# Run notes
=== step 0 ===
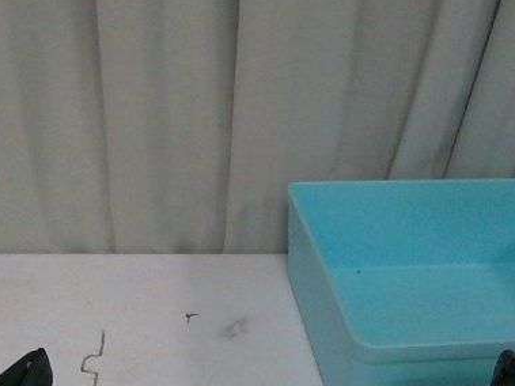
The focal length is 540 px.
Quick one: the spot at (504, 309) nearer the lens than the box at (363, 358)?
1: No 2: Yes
1

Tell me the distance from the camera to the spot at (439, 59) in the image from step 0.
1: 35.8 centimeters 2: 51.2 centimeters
2

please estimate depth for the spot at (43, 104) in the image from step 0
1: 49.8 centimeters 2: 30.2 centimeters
1

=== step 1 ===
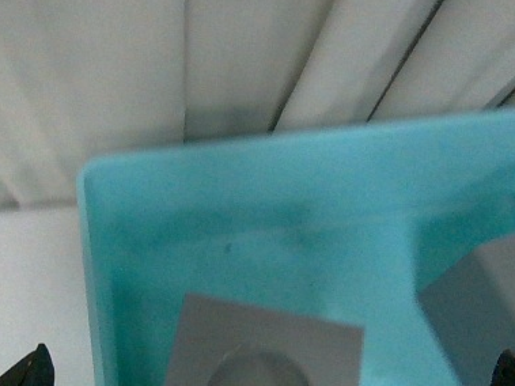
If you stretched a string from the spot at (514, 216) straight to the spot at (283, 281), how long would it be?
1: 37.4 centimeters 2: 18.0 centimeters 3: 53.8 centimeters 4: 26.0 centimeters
2

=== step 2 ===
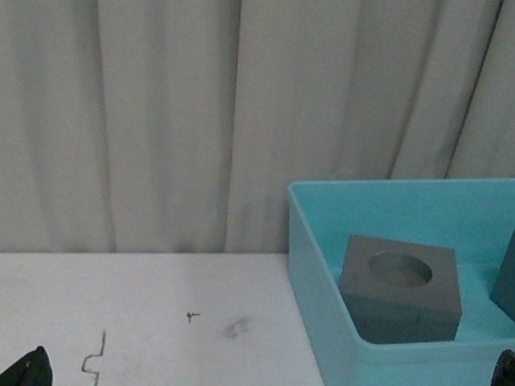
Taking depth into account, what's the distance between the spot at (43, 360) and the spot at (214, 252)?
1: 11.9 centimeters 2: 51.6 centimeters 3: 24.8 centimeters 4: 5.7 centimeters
2

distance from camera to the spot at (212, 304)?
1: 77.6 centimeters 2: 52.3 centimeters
2

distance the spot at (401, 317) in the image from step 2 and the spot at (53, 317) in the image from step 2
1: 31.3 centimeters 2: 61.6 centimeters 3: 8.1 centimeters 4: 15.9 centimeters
1

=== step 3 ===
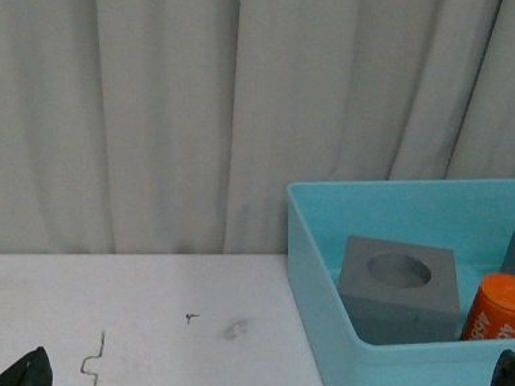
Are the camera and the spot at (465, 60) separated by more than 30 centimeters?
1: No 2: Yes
2

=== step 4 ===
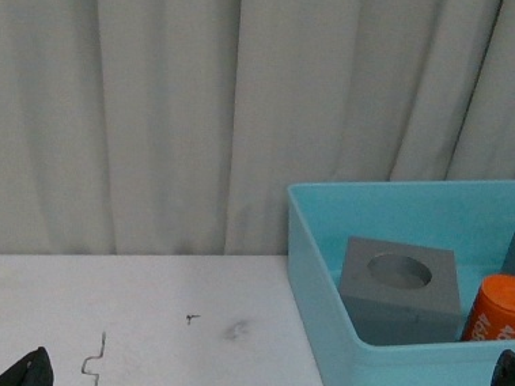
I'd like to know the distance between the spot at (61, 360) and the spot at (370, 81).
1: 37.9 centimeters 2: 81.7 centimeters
1

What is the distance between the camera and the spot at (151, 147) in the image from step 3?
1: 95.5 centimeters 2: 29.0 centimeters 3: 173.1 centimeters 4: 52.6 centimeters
4

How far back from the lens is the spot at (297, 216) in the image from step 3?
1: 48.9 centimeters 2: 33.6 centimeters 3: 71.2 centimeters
1

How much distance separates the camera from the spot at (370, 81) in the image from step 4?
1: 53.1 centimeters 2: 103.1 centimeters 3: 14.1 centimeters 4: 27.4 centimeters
1

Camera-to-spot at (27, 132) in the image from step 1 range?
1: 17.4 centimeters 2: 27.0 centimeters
2

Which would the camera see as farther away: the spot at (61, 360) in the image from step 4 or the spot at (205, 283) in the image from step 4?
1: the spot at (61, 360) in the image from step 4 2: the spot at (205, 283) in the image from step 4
2

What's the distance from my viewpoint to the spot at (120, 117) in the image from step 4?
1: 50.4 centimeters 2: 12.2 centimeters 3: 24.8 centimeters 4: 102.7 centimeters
1

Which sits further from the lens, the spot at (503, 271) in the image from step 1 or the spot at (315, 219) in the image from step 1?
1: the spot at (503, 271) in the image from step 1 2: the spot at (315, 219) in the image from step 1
2

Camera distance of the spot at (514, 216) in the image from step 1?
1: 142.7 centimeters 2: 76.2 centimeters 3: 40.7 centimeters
3

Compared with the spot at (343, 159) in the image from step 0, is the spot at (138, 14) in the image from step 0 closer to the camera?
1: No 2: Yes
2

